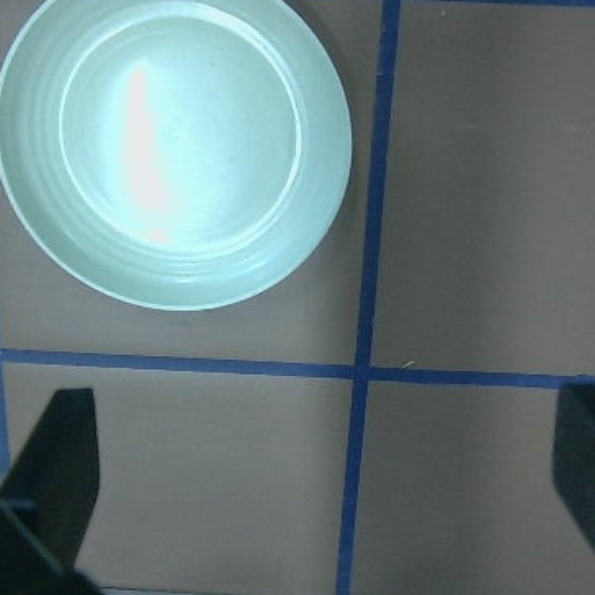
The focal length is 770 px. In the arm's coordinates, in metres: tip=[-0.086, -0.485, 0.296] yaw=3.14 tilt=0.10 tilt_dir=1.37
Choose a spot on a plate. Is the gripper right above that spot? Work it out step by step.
Plate: pixel (170, 123)
Where the gripper would land: (310, 134)
Error right in the image ≈ -0.079 m
Error up in the image ≈ 0.007 m
Image right, in the arm's axes = (cos(yaw), sin(yaw)) = (cos(3.14), sin(3.14)) = (-1.000, 0.002)
Image up, in the arm's axes = (-sin(yaw), cos(yaw)) = (-0.002, -1.000)
Move = error right × image right + error up × image up = -0.079 × (-1.000, 0.002) + 0.007 × (-0.002, -1.000) = (0.079, -0.007) m
New position = tip + move = (-0.086, -0.485) + (0.079, -0.007) = (-0.007, -0.492) m
Distance to move = √(0.079² + (-0.007)²) = 0.079 m
Lined up (within 0.02 m)? 0.079 ≥ 0.02, so no
